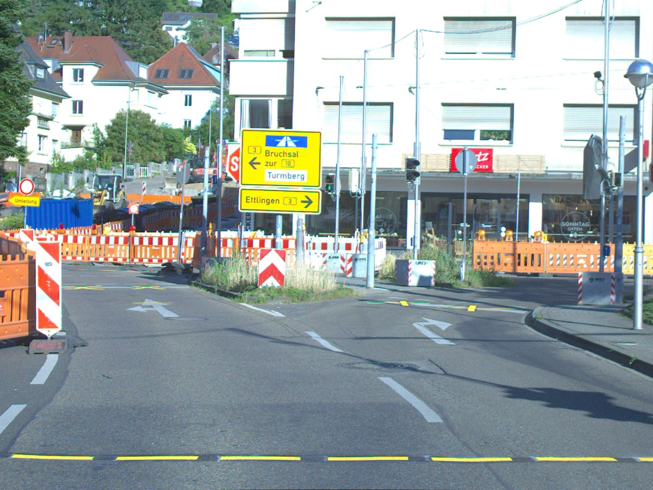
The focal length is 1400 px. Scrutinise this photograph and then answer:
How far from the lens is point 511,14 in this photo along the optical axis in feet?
159

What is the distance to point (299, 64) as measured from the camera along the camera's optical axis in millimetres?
50508

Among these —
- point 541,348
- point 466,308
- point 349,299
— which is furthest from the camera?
point 349,299

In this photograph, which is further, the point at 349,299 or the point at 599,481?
the point at 349,299

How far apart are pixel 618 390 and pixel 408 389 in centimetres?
206

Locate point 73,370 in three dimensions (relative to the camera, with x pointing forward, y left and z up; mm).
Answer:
(14146, 2557, -1266)

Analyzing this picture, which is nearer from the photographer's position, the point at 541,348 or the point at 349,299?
the point at 541,348

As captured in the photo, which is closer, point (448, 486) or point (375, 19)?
point (448, 486)

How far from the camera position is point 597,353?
17301 mm

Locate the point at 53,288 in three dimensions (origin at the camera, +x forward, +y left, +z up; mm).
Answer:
(16366, 3200, -502)

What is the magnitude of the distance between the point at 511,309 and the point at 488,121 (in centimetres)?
2372

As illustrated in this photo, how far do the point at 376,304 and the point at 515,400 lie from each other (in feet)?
46.1

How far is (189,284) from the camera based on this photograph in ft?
107

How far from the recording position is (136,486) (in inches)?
318

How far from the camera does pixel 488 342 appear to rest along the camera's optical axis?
18621mm

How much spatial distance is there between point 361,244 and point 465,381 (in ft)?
104

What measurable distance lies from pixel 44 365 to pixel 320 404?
4360 millimetres

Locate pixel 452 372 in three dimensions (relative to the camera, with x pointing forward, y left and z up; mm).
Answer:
(14561, -1314, -1319)

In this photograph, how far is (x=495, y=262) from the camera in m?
42.4

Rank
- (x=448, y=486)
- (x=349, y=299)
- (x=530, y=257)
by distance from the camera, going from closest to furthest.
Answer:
(x=448, y=486) < (x=349, y=299) < (x=530, y=257)

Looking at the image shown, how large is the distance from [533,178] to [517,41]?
5.23m

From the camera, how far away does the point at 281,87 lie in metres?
50.6

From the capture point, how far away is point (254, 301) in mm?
26403
